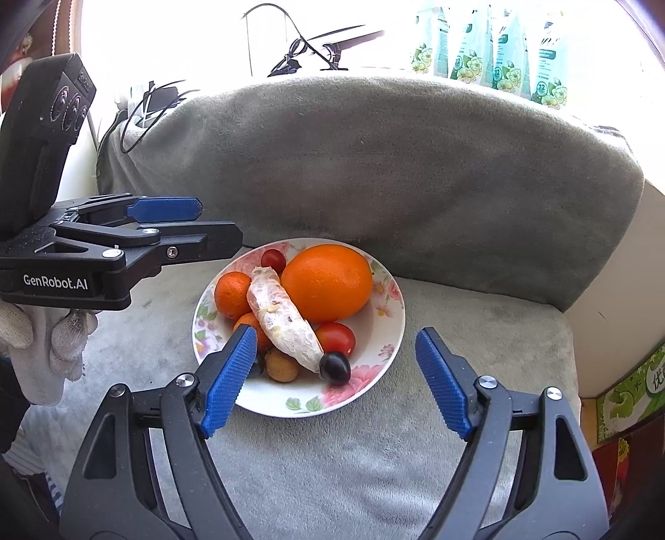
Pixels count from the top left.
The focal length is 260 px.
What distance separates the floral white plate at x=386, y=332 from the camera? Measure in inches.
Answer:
7.4
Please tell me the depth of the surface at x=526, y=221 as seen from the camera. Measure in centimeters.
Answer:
16.6
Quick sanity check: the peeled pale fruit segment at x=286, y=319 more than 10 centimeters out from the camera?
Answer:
yes
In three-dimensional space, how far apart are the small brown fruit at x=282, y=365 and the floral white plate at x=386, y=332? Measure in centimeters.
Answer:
8.1
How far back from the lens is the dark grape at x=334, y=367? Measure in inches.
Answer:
6.2
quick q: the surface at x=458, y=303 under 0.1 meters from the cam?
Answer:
no
